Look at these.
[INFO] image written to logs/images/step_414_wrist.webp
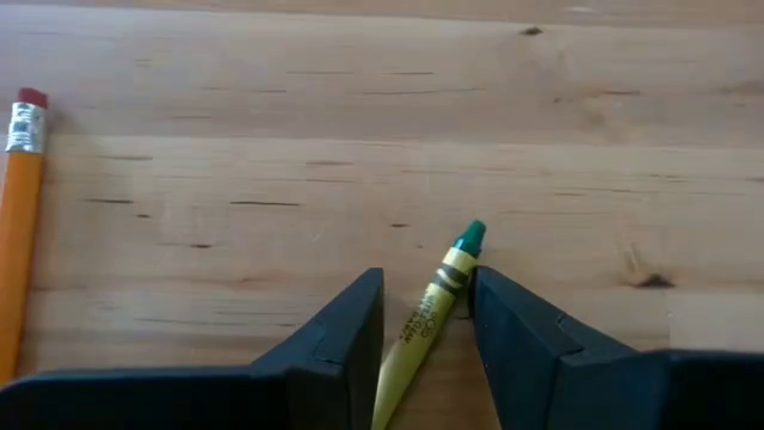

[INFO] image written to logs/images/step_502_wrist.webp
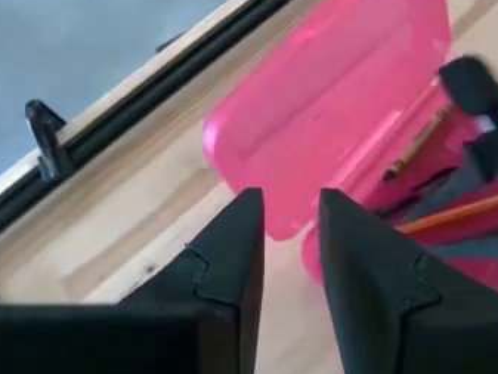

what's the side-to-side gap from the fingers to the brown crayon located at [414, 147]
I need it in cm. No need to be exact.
right by 13 cm
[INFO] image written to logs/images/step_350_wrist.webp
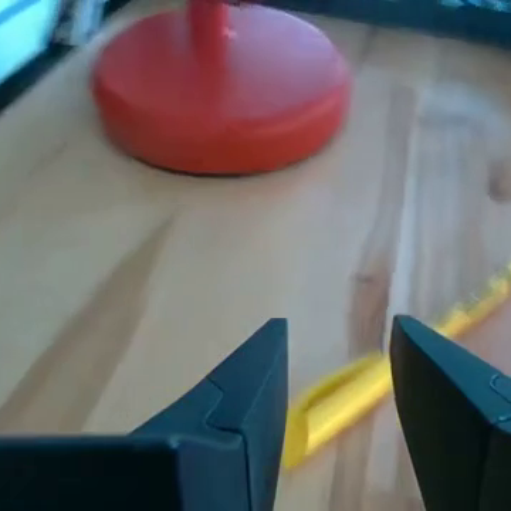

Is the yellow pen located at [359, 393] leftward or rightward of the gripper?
right
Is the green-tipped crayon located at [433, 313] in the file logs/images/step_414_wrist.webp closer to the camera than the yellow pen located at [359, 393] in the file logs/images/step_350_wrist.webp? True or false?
true
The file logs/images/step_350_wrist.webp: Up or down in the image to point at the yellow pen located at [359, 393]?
down
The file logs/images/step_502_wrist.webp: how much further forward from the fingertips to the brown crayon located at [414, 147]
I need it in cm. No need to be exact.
29 cm
